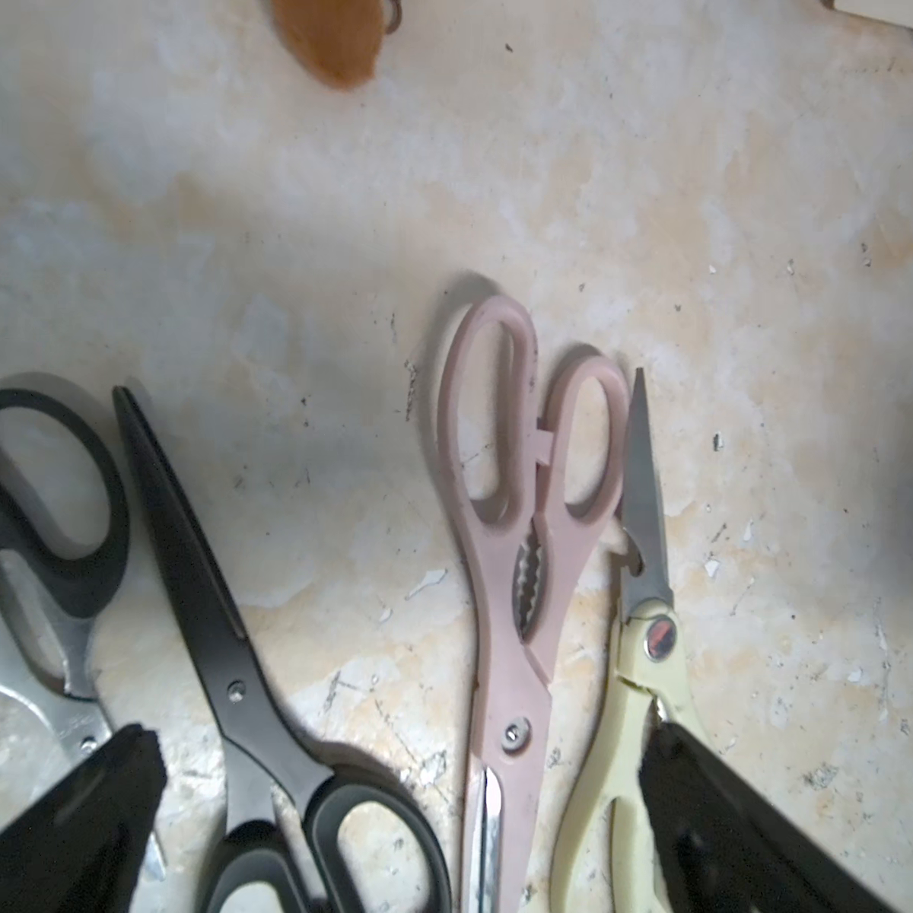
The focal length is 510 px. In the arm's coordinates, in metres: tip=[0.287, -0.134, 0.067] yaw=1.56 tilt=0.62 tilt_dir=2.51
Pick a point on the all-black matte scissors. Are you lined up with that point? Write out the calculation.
All-black matte scissors: pixel (264, 749)
Where the gripper would land if lowered vertically: (342, 651)
Gap right in the image ~ -0.022 m
Gap up in the image ~ -0.018 m
Image right, in the arm's axes = (cos(yaw), sin(yaw)) = (cos(1.56), sin(1.56)) = (0.011, 1.000)
Image up, in the arm's axes = (-sin(yaw), cos(yaw)) = (-1.000, 0.011)
Move = gap right * image right + gap up * image up = -0.022 * (0.011, 1.000) + (-0.018) * (-1.000, 0.011) = (0.018, -0.022) m
Goal = tip + move = (0.287, -0.134) + (0.018, -0.022) = (0.305, -0.156) m
Length of the move = sqrt(0.018**2 + (-0.022)**2) = 0.028 m
Lined up (within 0.02 m)? 0.028 >= 0.02, so no
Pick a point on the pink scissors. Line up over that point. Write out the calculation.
Pink scissors: pixel (503, 768)
Where the gripper would land if lowered vertically: (342, 651)
Gap right in the image ~ 0.048 m
Gap up in the image ~ -0.037 m
Image right, in the arm's axes = (cos(yaw), sin(yaw)) = (cos(1.56), sin(1.56)) = (0.011, 1.000)
Image up, in the arm's axes = (-sin(yaw), cos(yaw)) = (-1.000, 0.011)
Move = gap right * image right + gap up * image up = 0.048 * (0.011, 1.000) + (-0.037) * (-1.000, 0.011) = (0.038, 0.048) m
Goal = tip + move = (0.287, -0.134) + (0.038, 0.048) = (0.325, -0.086) m
Length of the move = sqrt(0.038**2 + 0.048**2) = 0.061 m
Lined up to begin with (within 0.02 m)? 0.061 >= 0.02, so no
